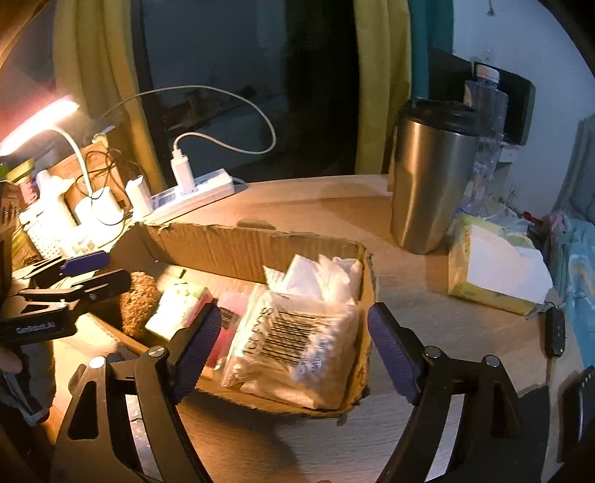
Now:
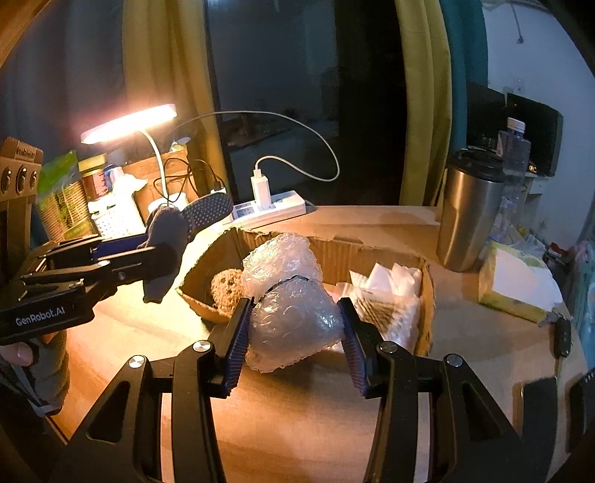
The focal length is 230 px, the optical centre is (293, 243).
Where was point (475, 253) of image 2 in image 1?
[442, 228]
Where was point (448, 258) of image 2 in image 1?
[405, 237]
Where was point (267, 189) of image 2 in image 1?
[189, 170]
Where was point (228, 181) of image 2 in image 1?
[159, 167]
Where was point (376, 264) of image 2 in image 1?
[297, 256]
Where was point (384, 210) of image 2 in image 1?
[328, 181]
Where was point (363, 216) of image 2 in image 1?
[301, 190]
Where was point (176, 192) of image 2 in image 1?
[100, 187]
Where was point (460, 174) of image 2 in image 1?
[415, 125]
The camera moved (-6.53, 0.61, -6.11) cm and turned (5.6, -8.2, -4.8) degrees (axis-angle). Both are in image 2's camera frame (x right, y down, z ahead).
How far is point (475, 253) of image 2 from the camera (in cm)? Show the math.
Same point in image 1: (442, 228)
Lens distortion: too large to triangulate
Depth ~ 25.1 cm
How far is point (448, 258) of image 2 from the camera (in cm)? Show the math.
Same point in image 1: (405, 237)
Lens distortion: too large to triangulate
Depth ~ 28.0 cm
